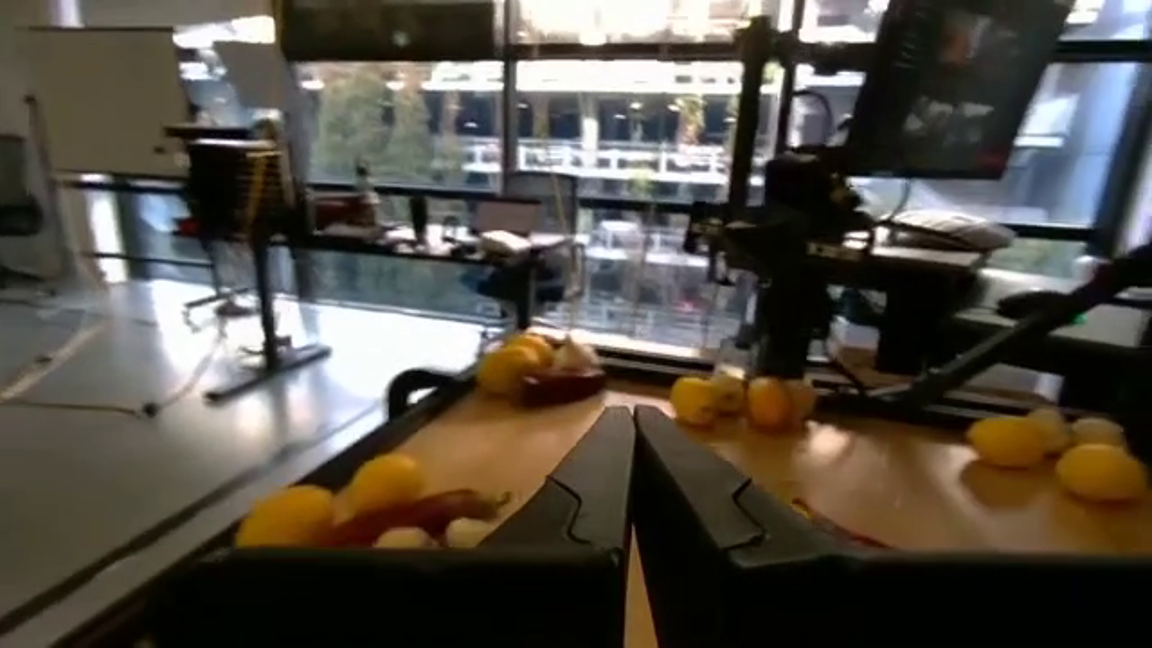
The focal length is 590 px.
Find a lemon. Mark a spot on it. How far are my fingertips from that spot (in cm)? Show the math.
Where the fingertips would meet: at (634, 431), depth ≈ 11.0 cm
Lemon: at (1102, 476), depth ≈ 51.4 cm
Ahead = object depth - fingertip depth = 51.4 - 11.0 = 40.4 cm
Right of the fingertips ≈ 45.4 cm
Down from the fingertips ≈ 11.1 cm
Distance = √(ahead² + right² + down²) = √(40.4² + 45.4² + 11.1²) = 61.8 cm
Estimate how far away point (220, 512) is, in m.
1.81
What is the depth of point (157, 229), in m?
3.83
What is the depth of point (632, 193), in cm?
337.1
